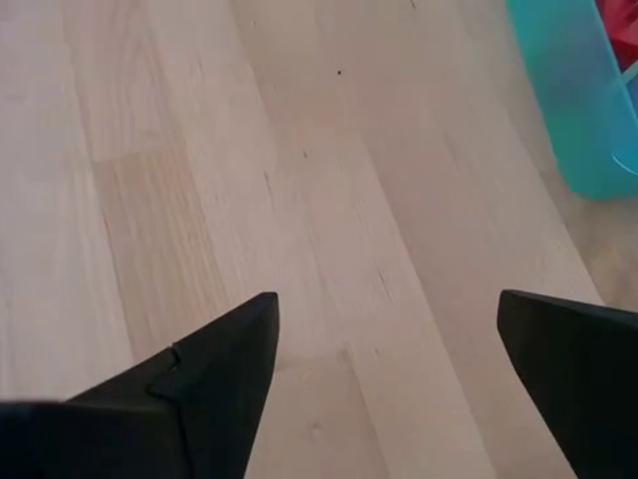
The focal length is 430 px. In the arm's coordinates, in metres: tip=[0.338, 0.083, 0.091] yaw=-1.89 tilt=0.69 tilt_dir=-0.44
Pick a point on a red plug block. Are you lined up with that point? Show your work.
Red plug block: pixel (632, 31)
Where the gripper would land if it went straight down: (354, 346)
Error right in the picture ~ 0.138 m
Error up in the picture ~ 0.154 m
Picture right, in the arm's axes = (cos(yaw), sin(yaw)) = (cos(-1.89), sin(-1.89)) = (-0.314, -0.949)
Picture up, in the arm's axes = (-sin(yaw), cos(yaw)) = (0.949, -0.314)
Move = error right * picture right + error up * picture up = 0.138 * (-0.314, -0.949) + 0.154 * (0.949, -0.314) = (0.103, -0.179) m
New position = tip + move = (0.338, 0.083) + (0.103, -0.179) = (0.441, -0.096) m
Distance to move = sqrt(0.103**2 + (-0.179)**2) = 0.207 m
Lined up (within 0.02 m)? 0.207 >= 0.02, so no
